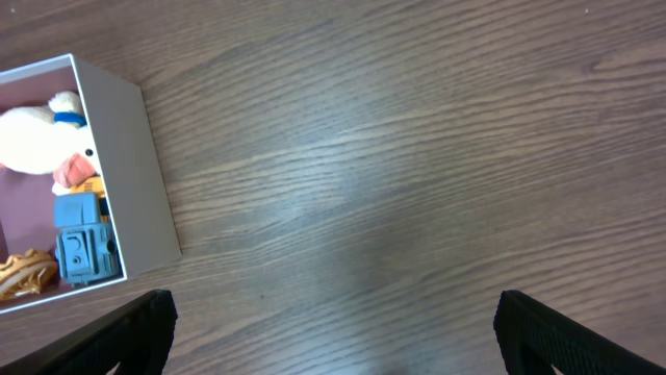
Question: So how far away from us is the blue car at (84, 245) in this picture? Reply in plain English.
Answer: 29.3 centimetres from the camera.

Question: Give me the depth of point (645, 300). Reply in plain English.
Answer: I'd estimate 33.7 centimetres.

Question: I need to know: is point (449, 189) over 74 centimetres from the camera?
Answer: no

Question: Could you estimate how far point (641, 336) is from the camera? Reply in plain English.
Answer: I'd say 33.6 centimetres.

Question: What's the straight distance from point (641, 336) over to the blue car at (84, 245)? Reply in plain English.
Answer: approx 53.8 centimetres

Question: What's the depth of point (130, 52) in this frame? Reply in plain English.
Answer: Looks like 36.5 centimetres.

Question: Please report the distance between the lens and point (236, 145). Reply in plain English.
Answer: Somewhere near 35.9 centimetres.

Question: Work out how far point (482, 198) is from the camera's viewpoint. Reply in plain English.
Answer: It's 34.6 centimetres away.

